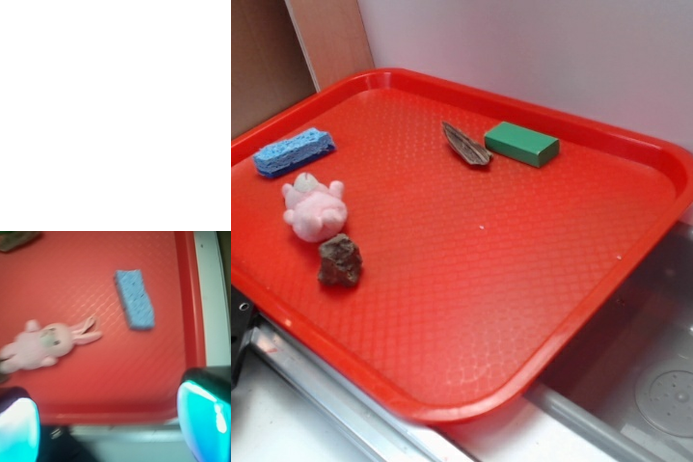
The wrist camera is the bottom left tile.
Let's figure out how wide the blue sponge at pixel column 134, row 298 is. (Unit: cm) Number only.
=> 2.9
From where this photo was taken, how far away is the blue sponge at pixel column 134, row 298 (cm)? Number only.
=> 19.6
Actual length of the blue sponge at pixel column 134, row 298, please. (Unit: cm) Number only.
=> 6.5
